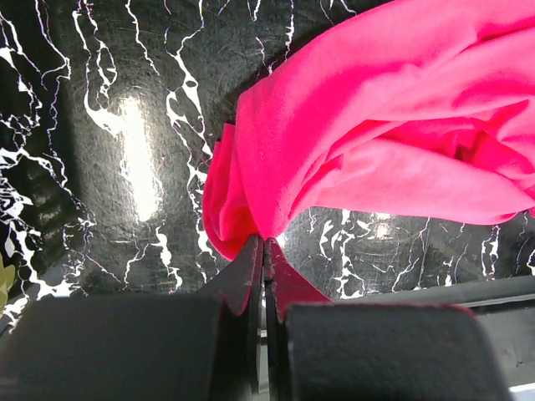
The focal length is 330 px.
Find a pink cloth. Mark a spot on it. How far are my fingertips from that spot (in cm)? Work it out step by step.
Where the fingertips would meet: pixel (264, 245), depth ≈ 14.9 cm
Pink cloth: pixel (402, 113), depth ≈ 24.0 cm
Ahead = object depth − fingertip depth = 24.0 − 14.9 = 9.1 cm
Right of the fingertips ≈ 10.1 cm
Down from the fingertips ≈ -8.6 cm
Total distance = √(ahead² + right² + down²) = √(9.1² + 10.1² + (-8.6)²) = 16.1 cm
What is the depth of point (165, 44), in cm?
21.9
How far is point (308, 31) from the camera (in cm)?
23.1
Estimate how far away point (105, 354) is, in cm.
3.0
